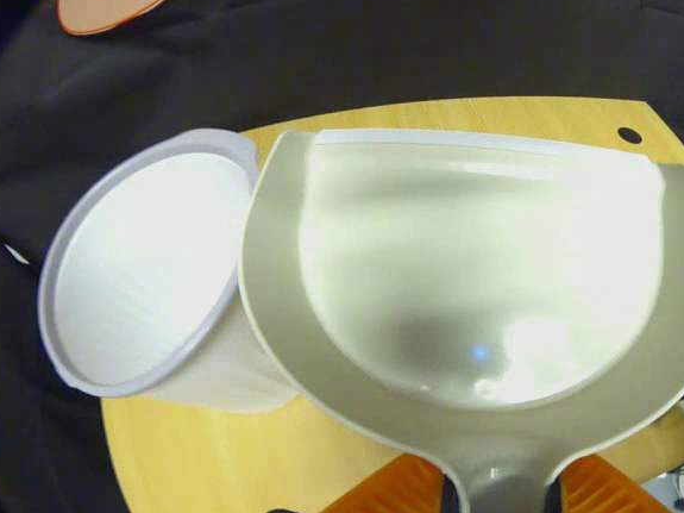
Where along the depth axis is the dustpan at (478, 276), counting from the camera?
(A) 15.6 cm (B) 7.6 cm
(A) 15.6 cm
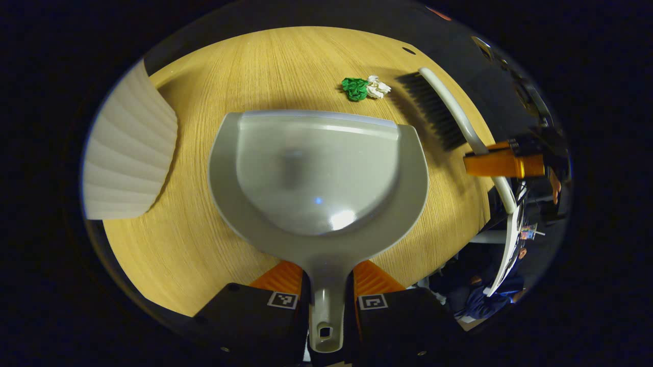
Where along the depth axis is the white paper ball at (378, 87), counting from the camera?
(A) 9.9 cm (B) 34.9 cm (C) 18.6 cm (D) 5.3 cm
(C) 18.6 cm
